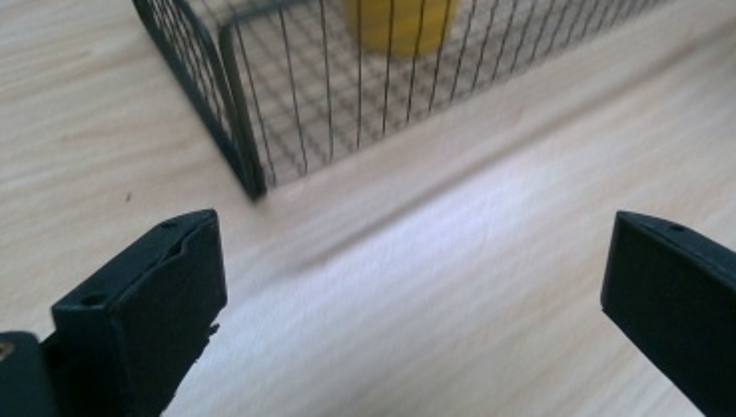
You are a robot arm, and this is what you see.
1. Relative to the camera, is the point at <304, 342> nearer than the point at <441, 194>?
Yes.
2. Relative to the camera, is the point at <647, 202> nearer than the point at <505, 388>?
No.
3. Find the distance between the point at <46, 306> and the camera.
Around 0.151 m.
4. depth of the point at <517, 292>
Around 0.159 m.
